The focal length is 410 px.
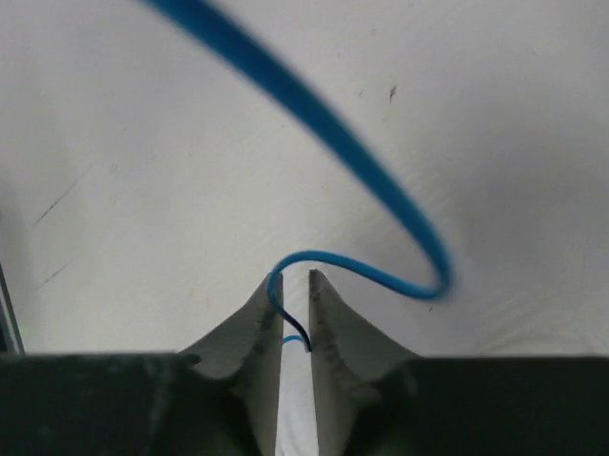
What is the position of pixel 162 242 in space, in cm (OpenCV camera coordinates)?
(-7.7, 0.8, 22.0)

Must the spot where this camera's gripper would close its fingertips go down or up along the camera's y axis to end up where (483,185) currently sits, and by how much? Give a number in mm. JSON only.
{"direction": "up", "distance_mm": 35}

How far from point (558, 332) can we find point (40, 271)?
11.22 inches

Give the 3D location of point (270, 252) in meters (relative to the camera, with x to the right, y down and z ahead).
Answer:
(-0.016, 0.011, 0.191)

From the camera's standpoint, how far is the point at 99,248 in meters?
0.24

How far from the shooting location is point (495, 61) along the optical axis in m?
0.16

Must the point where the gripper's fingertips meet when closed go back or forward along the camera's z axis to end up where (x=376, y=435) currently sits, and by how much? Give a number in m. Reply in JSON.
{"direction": "back", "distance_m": 0.094}

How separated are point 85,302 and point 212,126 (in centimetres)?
13.1

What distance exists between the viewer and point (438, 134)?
165mm

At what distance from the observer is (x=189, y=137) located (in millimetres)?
219

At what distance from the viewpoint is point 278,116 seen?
19.7 centimetres

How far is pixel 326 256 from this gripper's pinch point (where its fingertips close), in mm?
34

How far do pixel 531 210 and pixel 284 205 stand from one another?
0.331 ft

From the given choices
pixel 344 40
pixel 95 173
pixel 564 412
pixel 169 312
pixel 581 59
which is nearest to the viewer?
pixel 564 412

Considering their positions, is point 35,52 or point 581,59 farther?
point 35,52

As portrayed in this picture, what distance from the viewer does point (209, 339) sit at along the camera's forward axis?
86 mm

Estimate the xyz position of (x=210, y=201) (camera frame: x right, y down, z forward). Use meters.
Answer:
(-0.048, -0.013, 0.209)

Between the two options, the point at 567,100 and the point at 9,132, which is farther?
the point at 9,132

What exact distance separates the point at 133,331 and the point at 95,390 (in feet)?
0.69

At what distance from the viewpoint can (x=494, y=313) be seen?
0.15m

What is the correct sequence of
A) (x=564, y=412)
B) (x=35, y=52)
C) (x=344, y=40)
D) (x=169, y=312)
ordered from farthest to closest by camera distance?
(x=35, y=52) → (x=169, y=312) → (x=344, y=40) → (x=564, y=412)

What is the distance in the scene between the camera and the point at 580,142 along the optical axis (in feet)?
0.47

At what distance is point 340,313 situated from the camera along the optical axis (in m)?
0.10

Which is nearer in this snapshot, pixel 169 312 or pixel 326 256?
pixel 326 256

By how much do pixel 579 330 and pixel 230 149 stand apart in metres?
0.17

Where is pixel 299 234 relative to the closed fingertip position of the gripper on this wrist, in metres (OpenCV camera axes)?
(0.001, -0.016, 0.037)
